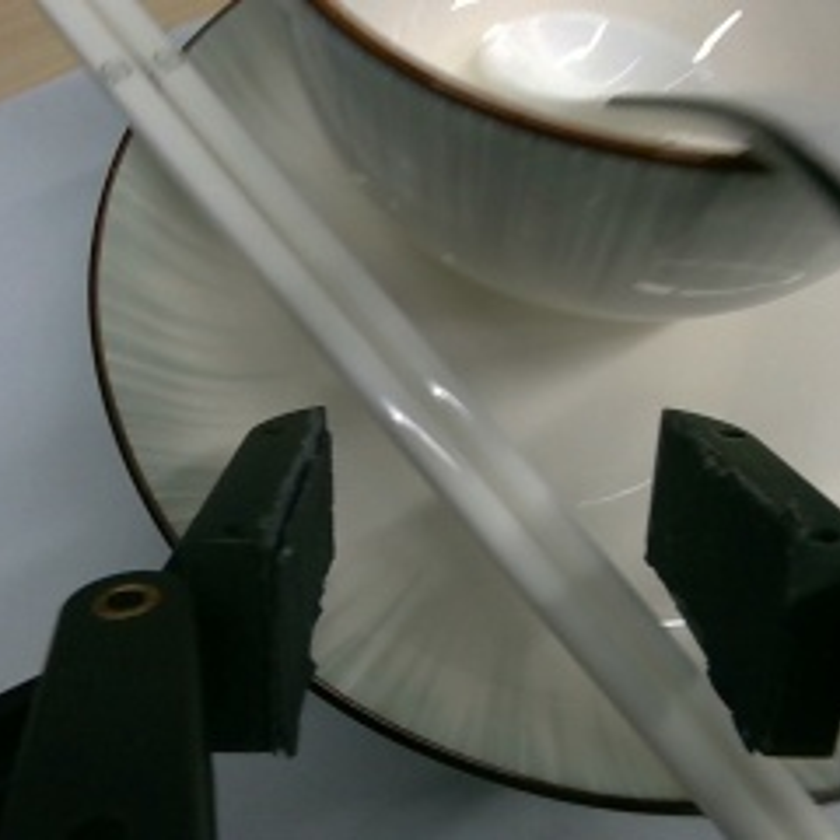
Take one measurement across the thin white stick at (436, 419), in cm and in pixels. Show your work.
Physical size: about 1.1 cm
Edges: (403, 447), (468, 393)
Apparent size = sqrt((468 - 403)^2 + (447 - 393)^2) = 85 px
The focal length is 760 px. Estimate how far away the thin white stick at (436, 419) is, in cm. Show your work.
Distance = focal length * physical size / apparent size = 760 * 1.1 / 85 = 9.8 cm
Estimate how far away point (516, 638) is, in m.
0.122
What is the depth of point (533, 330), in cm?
14.7
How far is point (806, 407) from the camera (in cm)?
14.4
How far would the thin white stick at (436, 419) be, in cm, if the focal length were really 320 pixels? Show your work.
Distance = focal length * physical size / apparent size = 320 * 1.1 / 85 = 4.1 cm
